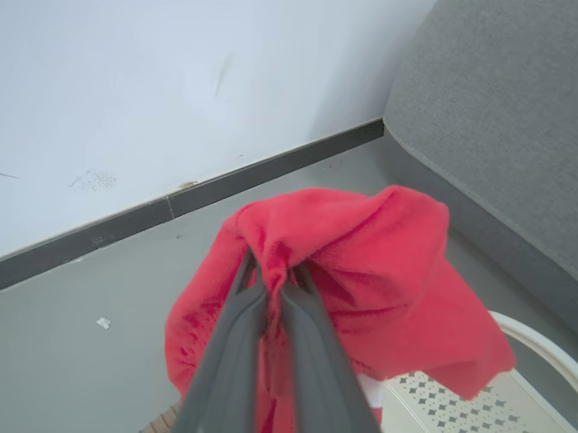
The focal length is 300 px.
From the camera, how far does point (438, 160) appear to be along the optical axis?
35.8 centimetres

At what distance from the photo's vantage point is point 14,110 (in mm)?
238

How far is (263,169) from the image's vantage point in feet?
1.560

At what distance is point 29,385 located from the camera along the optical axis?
284 millimetres

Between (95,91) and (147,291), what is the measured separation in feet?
0.764

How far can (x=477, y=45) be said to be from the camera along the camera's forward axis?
282 mm

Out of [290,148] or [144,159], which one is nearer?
[144,159]

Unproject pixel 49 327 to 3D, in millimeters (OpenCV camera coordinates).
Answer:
(-274, 128, 321)

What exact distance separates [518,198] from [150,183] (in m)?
0.422

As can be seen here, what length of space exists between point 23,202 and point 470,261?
562 mm

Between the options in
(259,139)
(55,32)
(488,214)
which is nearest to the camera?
(55,32)

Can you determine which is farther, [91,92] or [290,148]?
[290,148]

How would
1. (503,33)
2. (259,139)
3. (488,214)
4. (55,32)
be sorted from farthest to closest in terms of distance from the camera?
(259,139) > (488,214) > (503,33) > (55,32)

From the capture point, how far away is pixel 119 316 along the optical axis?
33.8cm

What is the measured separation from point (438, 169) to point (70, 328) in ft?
1.551

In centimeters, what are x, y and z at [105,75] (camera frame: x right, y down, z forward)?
(-17.2, -13.3, 26.1)

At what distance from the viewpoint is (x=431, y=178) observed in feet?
1.253

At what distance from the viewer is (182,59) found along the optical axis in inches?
11.44

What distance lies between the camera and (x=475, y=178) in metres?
0.328

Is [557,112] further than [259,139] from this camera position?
No

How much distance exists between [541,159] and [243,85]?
0.318 metres

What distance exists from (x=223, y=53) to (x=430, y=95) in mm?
239

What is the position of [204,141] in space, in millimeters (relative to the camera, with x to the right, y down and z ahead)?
(-110, -99, 378)
